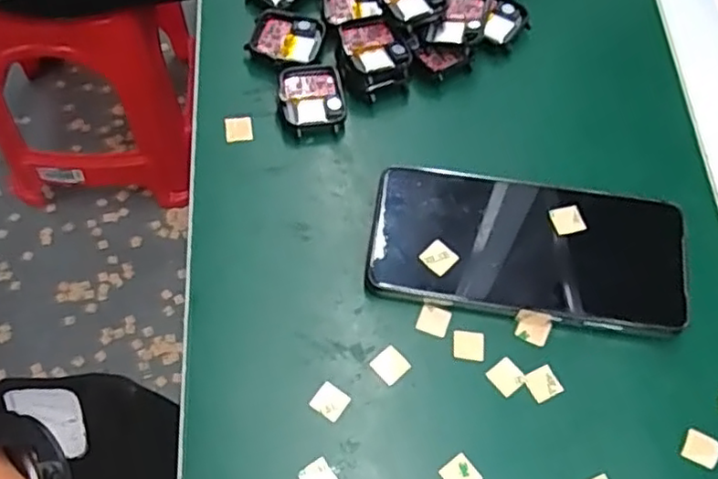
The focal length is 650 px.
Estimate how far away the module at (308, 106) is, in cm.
38.9
